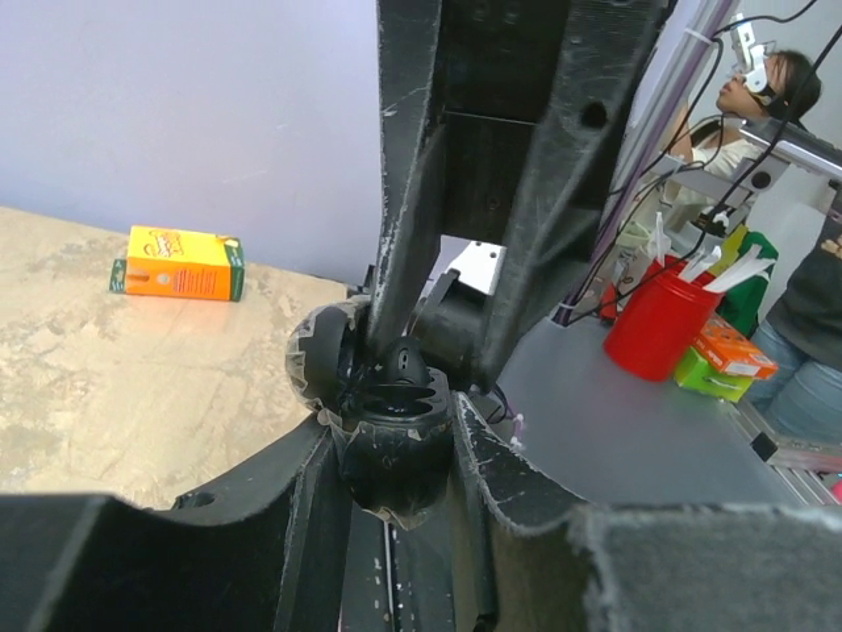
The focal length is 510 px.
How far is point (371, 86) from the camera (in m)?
0.617
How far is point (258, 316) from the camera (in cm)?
58.2
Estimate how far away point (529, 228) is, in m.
0.139
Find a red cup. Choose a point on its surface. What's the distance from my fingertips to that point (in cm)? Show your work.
Where the fingertips would meet: pixel (401, 404), depth ≈ 14.8 cm
Red cup: pixel (667, 310), depth ≈ 69.0 cm
Ahead = object depth - fingertip depth = 69.0 - 14.8 = 54.2 cm
Right of the fingertips ≈ 33.0 cm
Down from the fingertips ≈ -3.8 cm
Straight-line distance = √(ahead² + right² + down²) = √(54.2² + 33.0² + (-3.8)²) = 63.6 cm
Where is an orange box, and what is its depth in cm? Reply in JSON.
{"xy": [182, 263], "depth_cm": 54.1}
